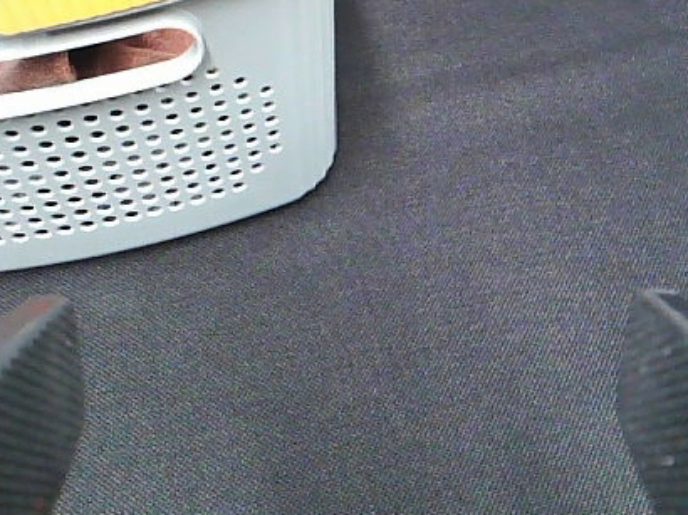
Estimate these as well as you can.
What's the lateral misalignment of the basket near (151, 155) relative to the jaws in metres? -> left 0.08
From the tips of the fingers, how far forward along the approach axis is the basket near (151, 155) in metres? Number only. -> 0.24
